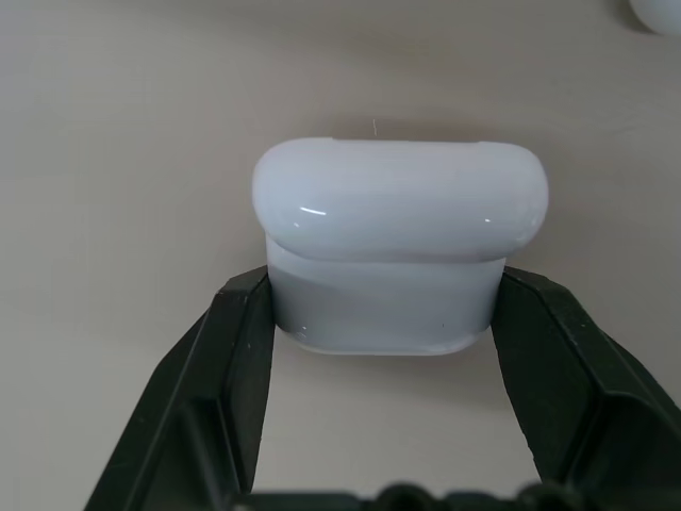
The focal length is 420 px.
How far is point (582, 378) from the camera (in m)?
0.06
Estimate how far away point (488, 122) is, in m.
0.08
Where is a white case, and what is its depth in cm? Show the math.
Position in the image: (399, 256)
Edges: (266, 245), (516, 250)
Apparent span = √((516 − 266)² + (250 − 245)²) = 250 px
Physical span ≈ 4.7 cm
Depth = focal length × physical span ÷ apparent span = 420 × 4.7 ÷ 250 = 7.9 cm
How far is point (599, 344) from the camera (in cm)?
6.5
